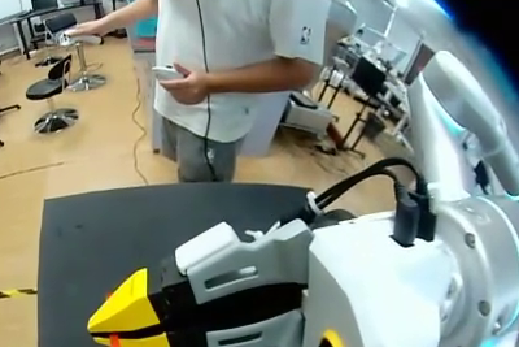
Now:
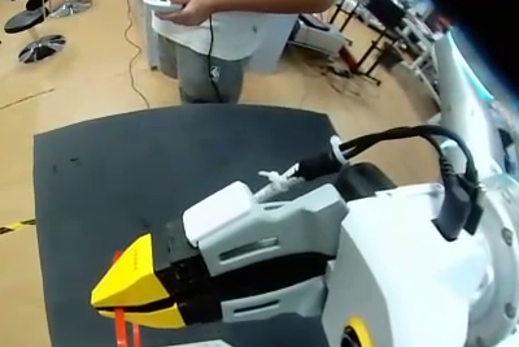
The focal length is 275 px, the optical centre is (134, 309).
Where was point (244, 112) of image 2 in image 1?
[237, 189]
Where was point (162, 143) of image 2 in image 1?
[161, 217]
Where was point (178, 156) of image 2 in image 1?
[174, 230]
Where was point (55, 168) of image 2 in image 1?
[60, 232]
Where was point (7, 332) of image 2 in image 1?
out of view
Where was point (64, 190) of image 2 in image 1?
[67, 253]
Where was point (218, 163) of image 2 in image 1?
hidden
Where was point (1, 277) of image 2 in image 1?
out of view
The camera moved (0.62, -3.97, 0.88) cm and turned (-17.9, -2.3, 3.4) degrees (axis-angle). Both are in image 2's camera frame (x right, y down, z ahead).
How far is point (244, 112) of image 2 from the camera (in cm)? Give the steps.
Match in image 1: (237, 189)
Lens distortion: too large to triangulate
Depth ≈ 43.1 cm
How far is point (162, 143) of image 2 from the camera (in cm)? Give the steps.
Match in image 1: (161, 217)
Lens distortion: too large to triangulate
Depth ≈ 45.0 cm
